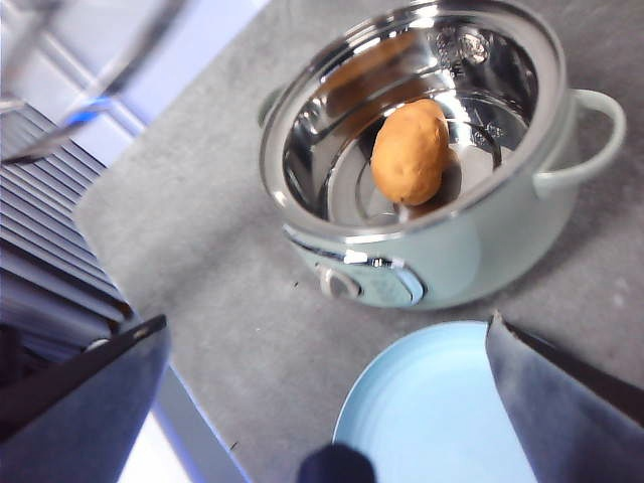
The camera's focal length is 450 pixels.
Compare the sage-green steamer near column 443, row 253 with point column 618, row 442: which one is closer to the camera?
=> point column 618, row 442
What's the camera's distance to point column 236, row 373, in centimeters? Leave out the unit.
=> 44.8
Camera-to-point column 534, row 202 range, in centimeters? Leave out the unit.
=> 29.5
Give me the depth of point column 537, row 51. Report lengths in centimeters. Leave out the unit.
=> 31.0
